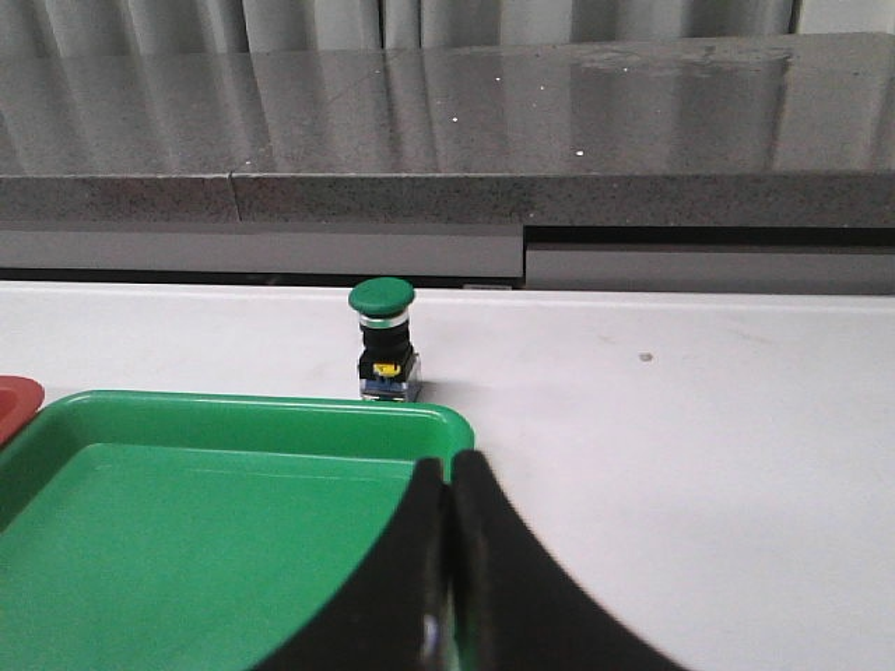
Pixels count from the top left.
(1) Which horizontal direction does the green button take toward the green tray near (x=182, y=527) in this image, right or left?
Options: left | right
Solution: left
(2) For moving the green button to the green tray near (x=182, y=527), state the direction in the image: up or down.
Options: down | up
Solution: down
